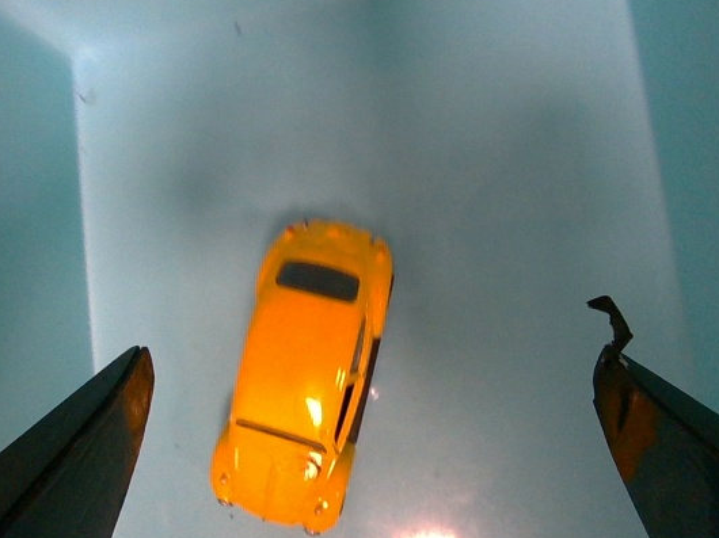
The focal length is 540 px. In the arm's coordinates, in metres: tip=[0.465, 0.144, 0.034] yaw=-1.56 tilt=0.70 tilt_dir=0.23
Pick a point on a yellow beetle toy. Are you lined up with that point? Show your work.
Yellow beetle toy: at (303, 378)
Spot straight below the gripper: (376, 340)
Offset right in the picture ~ -0.021 m
Offset up in the picture ~ -0.011 m
Picture right, in the arm's axes = (cos(yaw), sin(yaw)) = (cos(-1.56), sin(-1.56)) = (0.011, -1.000)
Picture up, in the arm's axes = (-sin(yaw), cos(yaw)) = (1.000, 0.011)
Move = offset right * picture right + offset up * picture up = -0.021 * (0.011, -1.000) + (-0.011) * (1.000, 0.011) = (-0.011, 0.021) m
Goal = tip + move = (0.465, 0.144) + (-0.011, 0.021) = (0.454, 0.165) m
Distance to move = sqrt((-0.011)**2 + 0.021**2) = 0.024 m
Lined up (within 0.02 m)? 0.024 >= 0.02, so no
